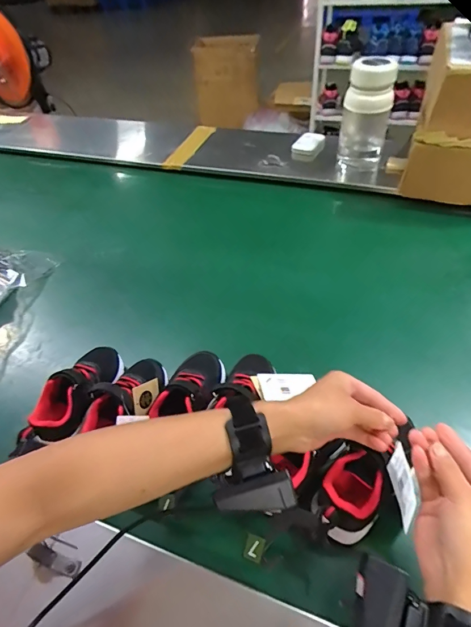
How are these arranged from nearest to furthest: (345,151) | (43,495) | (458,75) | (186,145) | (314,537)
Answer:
1. (43,495)
2. (314,537)
3. (458,75)
4. (345,151)
5. (186,145)

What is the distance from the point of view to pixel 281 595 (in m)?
0.361

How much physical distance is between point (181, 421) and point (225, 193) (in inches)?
27.73

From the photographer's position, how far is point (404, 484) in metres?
0.395

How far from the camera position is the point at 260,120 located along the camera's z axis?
6.989 ft

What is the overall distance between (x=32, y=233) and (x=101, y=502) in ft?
3.112

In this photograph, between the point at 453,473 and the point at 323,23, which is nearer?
the point at 453,473

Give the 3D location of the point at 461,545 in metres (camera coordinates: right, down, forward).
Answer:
(0.164, 0.169, 0.274)

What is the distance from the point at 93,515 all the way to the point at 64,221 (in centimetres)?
92.7

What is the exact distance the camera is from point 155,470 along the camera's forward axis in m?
0.296

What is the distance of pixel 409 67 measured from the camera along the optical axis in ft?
5.466

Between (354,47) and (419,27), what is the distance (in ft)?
0.851

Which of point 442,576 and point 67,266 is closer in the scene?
point 442,576

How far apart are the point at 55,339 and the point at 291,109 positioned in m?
2.138

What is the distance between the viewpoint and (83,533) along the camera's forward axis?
409 millimetres

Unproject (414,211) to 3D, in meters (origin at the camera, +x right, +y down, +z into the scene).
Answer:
(0.381, -0.217, 0.798)

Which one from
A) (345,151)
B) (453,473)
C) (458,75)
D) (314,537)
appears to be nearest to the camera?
(453,473)

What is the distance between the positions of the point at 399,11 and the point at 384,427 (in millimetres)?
1863

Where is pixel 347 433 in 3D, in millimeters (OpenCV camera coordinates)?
(112, 121, 378)

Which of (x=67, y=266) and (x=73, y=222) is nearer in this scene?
(x=67, y=266)

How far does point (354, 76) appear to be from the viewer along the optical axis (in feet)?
2.462

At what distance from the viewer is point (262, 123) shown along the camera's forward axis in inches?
84.24

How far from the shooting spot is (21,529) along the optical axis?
248 millimetres
